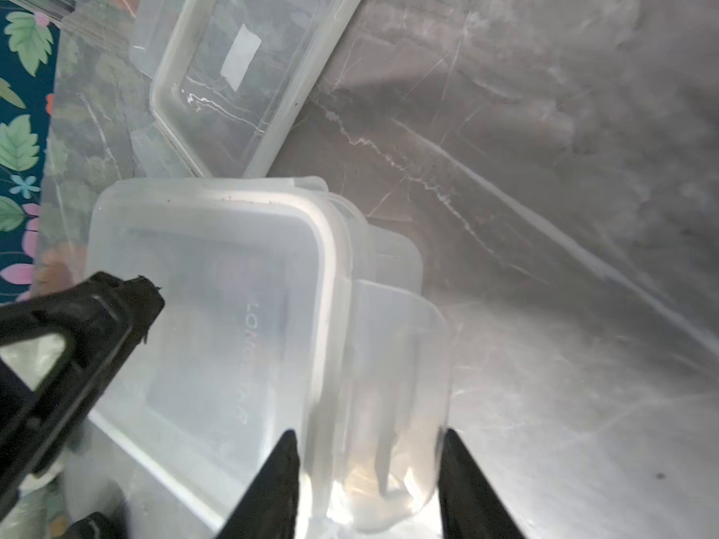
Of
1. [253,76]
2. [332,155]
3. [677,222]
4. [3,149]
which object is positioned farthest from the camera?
[3,149]

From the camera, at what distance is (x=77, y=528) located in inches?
11.43

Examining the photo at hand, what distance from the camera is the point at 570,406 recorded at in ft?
0.434

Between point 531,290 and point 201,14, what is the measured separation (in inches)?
12.66

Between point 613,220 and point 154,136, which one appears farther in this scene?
point 154,136

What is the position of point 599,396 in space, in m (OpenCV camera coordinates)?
(0.092, 0.045, 0.128)

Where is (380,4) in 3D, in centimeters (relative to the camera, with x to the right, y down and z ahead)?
(1.2, -14.0, 18.3)

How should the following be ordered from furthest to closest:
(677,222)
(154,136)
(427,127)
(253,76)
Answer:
(154,136) → (253,76) → (427,127) → (677,222)

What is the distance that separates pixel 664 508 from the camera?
0.386ft

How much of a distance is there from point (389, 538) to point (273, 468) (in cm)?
12.5

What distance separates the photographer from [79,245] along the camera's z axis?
1.259 feet

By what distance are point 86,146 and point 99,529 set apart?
1.244ft

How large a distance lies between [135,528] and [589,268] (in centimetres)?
39.1

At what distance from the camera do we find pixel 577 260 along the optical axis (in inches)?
5.22

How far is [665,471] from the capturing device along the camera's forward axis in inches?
4.64

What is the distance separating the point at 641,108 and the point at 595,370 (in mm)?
95

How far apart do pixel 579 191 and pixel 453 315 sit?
0.071 meters

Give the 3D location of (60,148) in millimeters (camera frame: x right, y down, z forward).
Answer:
(-409, -154, 439)

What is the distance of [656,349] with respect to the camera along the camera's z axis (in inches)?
4.73

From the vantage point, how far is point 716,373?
0.112 meters

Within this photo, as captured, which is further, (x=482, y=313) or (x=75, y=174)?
(x=75, y=174)

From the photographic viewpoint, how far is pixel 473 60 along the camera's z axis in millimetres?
156

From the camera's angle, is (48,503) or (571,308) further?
(48,503)
